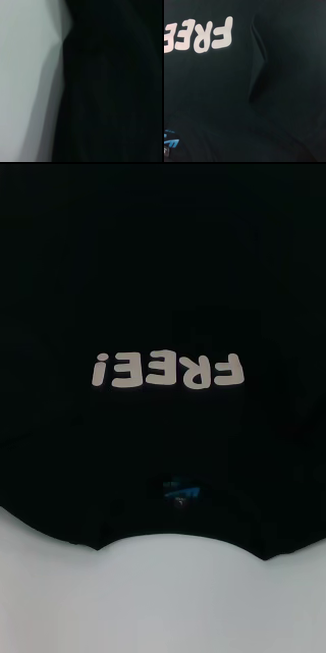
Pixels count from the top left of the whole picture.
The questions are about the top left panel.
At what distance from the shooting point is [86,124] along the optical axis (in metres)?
0.233

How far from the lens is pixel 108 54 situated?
0.878 ft

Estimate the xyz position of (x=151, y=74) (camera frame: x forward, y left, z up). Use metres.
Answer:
(0.299, -0.051, 0.005)

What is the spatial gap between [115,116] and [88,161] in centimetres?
4.6

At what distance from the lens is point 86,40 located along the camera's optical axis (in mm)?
262

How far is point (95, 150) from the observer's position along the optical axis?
231mm

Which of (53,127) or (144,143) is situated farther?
(144,143)

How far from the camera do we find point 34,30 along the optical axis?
244 millimetres

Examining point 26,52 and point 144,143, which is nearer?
point 26,52

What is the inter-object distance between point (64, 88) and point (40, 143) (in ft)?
0.139

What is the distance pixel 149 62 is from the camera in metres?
0.296

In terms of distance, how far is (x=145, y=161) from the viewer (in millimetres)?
275

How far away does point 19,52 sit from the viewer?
228 mm

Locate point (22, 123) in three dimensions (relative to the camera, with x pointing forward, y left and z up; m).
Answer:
(0.212, 0.031, -0.022)

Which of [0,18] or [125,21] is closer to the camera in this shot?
[0,18]

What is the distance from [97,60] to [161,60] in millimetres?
109

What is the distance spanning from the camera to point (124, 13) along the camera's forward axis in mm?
283

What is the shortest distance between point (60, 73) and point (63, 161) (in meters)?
0.057

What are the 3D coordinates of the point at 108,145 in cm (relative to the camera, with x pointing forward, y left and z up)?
(24.4, -1.6, -3.8)

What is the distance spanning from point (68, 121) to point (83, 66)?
4.2 cm

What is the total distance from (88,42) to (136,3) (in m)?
0.109
